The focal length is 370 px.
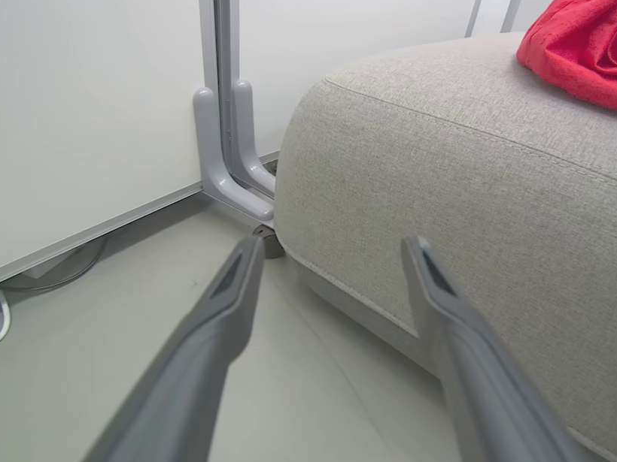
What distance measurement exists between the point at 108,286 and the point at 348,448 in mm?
411

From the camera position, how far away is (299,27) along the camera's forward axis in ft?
2.240

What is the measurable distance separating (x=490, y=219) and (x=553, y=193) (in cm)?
4.9

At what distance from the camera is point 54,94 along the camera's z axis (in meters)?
0.441

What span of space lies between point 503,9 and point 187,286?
134.1 centimetres

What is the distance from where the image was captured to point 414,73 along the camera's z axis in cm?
34.8

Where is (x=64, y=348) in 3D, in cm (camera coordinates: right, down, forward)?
(-30.9, 14.9, 49.1)

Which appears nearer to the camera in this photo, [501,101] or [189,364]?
[189,364]

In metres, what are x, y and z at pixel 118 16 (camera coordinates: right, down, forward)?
(-0.231, -0.262, 0.453)

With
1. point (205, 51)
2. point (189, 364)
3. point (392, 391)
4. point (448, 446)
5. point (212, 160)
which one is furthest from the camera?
point (212, 160)

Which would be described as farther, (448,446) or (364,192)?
(448,446)

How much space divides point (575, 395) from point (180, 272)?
53.8 cm

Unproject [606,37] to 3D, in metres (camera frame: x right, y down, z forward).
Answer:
(0.244, -0.159, 0.266)

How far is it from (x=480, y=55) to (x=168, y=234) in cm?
56.5

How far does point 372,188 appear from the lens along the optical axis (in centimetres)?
34.6

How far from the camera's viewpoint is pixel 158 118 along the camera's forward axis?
55.8 cm

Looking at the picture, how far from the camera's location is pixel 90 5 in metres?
0.424

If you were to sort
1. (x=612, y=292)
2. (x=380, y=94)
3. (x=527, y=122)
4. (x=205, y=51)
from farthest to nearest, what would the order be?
(x=205, y=51) > (x=380, y=94) > (x=527, y=122) > (x=612, y=292)

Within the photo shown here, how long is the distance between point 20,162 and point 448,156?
47.9cm

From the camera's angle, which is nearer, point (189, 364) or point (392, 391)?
point (189, 364)

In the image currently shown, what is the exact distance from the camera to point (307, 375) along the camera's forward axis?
475mm

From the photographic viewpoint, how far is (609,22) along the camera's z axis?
0.266 meters

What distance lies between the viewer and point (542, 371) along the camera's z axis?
29.7cm
